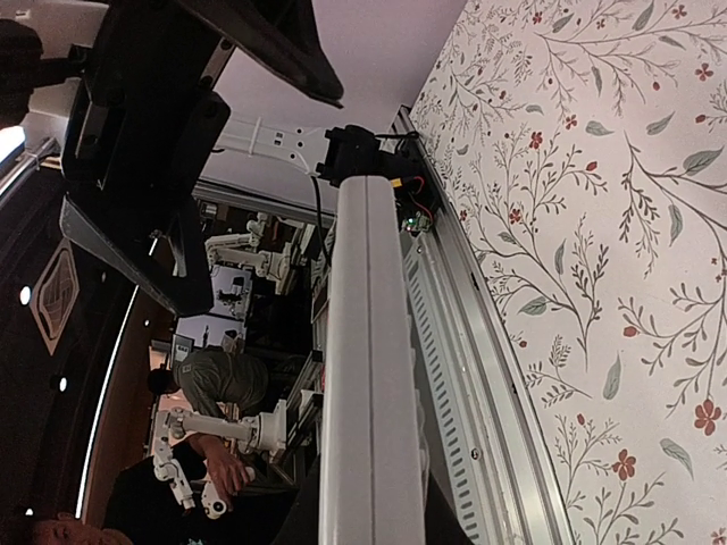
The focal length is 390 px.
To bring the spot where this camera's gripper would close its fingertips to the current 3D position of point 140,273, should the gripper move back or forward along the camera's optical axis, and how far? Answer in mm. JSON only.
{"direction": "forward", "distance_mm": 30}

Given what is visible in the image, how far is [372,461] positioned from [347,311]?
1.19 inches

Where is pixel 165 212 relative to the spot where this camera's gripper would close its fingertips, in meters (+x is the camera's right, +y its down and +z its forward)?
(-0.092, -0.079, 0.065)

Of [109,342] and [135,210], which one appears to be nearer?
[135,210]

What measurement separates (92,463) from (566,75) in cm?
503.2

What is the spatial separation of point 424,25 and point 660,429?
0.669m

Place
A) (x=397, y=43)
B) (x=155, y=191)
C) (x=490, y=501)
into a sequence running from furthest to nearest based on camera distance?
(x=397, y=43) → (x=490, y=501) → (x=155, y=191)

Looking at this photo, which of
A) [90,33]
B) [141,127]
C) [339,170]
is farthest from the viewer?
[339,170]

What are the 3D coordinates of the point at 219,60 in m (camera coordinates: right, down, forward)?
(-0.063, -0.091, 0.143)

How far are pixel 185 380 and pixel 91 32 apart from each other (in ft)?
9.392

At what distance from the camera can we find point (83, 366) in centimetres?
366.4

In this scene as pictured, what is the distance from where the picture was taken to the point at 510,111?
377 millimetres

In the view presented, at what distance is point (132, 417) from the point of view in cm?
390.2

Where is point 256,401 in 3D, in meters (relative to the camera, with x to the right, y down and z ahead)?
(-0.812, 0.964, 2.690)

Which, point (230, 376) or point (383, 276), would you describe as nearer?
point (383, 276)

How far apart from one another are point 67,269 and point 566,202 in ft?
14.499

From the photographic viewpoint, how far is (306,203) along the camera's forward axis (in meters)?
0.844

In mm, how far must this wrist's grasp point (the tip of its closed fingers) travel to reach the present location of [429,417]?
338

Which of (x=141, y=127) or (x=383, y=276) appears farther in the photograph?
(x=141, y=127)

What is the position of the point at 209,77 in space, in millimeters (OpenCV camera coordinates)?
(-69, -85, 147)

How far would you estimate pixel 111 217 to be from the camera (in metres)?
0.134

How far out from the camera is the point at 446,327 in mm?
413

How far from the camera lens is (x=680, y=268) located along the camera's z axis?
18.0 centimetres

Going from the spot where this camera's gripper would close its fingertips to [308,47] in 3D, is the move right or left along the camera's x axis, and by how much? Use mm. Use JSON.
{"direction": "left", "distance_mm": 19}

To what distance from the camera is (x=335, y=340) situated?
7.2cm

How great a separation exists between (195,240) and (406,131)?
0.573 m

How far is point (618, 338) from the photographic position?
0.216 metres
